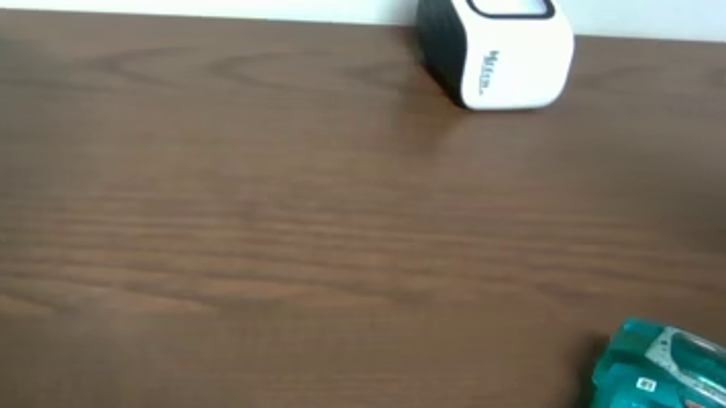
Find the depth of the spot at <470, 25>.
(a) 0.476 meters
(b) 0.875 meters
Answer:
a
For this photo, is the spot at <655, 29> or the spot at <115, 145> closer to the camera?
(a) the spot at <655, 29>
(b) the spot at <115, 145>
Answer:
b
what depth is the spot at <170, 143> at
(a) 0.236 meters
(b) 0.403 meters
(c) 0.691 meters
(d) 1.183 meters
Answer:
b
Please estimate how far the spot at <90, 192> lies from the spot at <170, 143>.
(a) 0.015 meters
(b) 0.140 meters
(c) 0.032 meters
(d) 0.067 meters
Answer:
d
what is distance of the spot at <90, 192> to the camera
(a) 0.353 meters
(b) 0.181 meters
Answer:
a
